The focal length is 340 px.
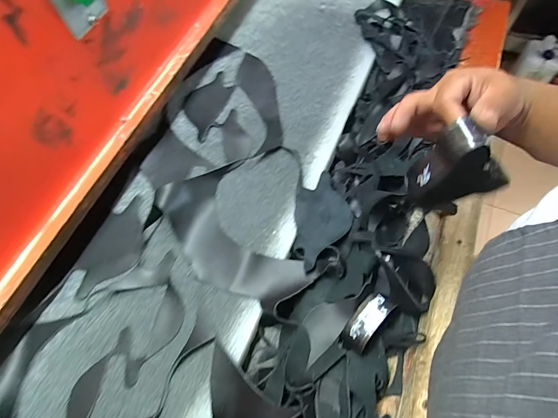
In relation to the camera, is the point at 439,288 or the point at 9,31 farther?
the point at 439,288

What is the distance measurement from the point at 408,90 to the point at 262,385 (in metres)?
0.531

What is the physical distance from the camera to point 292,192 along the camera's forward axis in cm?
51.9

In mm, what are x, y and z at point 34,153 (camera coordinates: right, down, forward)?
(-283, -64, 397)

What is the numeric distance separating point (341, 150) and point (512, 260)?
1.136 feet

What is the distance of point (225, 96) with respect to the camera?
608mm

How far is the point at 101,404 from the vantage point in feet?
1.312

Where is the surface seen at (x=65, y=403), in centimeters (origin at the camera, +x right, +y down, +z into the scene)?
(-25.2, 22.9, 40.5)

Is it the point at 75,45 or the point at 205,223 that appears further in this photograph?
the point at 205,223

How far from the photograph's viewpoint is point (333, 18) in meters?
0.684

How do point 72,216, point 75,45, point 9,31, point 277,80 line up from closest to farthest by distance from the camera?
1. point 9,31
2. point 75,45
3. point 72,216
4. point 277,80

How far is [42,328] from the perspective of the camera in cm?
44.4

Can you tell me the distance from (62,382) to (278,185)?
375mm

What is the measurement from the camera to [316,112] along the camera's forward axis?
22.83 inches

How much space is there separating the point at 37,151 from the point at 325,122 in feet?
1.344

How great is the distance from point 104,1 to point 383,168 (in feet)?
1.399

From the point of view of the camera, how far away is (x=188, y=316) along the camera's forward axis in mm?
438

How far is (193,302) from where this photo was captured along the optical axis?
1.462 feet

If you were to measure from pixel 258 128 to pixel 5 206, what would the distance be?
0.355 m

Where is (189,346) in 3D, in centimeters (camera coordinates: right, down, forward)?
(-11.0, 17.0, 42.2)

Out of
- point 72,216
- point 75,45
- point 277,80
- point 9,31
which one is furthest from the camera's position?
point 277,80

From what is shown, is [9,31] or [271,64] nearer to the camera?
[9,31]

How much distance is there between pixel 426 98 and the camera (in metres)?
0.334
